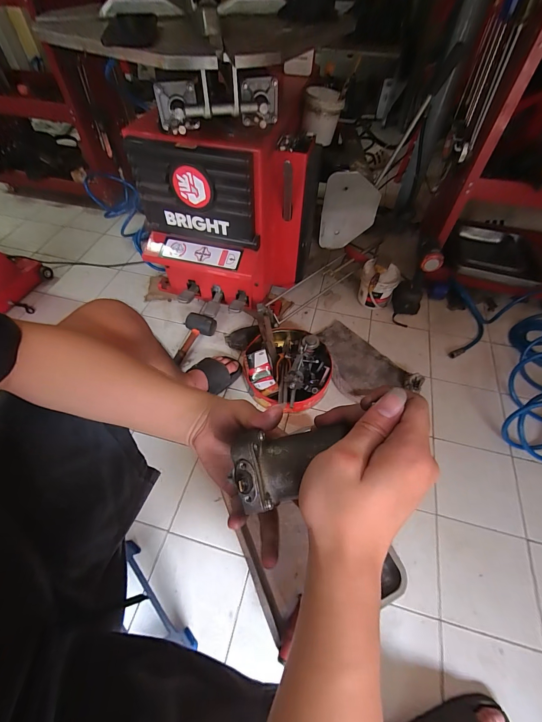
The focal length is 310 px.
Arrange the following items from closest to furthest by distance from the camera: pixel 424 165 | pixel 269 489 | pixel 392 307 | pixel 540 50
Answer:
pixel 269 489 → pixel 540 50 → pixel 392 307 → pixel 424 165

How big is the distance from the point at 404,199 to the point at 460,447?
1080mm

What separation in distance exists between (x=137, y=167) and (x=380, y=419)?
86.3cm

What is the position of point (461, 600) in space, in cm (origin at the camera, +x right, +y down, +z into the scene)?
(39.6, 49.9, 64.5)

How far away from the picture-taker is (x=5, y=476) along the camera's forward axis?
336 millimetres

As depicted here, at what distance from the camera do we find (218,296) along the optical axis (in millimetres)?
1082

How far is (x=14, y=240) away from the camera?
4.527 feet

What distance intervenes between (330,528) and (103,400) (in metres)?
0.258

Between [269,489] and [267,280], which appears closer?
[269,489]

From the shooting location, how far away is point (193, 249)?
918mm

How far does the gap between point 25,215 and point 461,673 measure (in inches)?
84.97

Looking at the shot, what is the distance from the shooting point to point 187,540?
0.701 m

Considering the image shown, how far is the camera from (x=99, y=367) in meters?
0.321

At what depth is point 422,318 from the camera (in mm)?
1063

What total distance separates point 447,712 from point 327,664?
0.635 metres

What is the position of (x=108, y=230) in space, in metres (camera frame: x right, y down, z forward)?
(-0.697, -0.561, 1.329)

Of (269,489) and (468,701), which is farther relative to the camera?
(468,701)

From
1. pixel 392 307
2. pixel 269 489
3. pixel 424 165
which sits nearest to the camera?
pixel 269 489

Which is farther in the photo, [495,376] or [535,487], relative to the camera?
[495,376]

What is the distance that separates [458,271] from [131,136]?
1.035 m

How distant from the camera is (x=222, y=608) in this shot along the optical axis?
2.073ft

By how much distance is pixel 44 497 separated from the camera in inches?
13.54

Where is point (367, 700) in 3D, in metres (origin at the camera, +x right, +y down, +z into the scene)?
(0.050, 0.176, 0.160)
